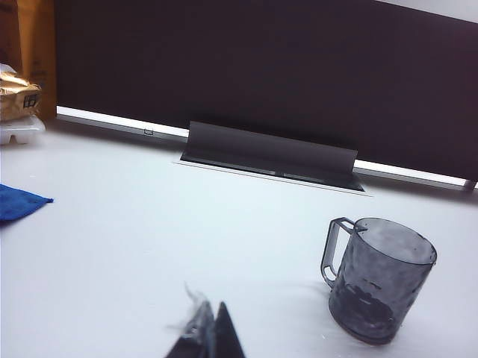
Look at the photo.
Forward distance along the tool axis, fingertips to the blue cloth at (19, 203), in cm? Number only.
28.8
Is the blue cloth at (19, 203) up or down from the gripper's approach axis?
down
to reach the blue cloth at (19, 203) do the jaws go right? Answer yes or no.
no
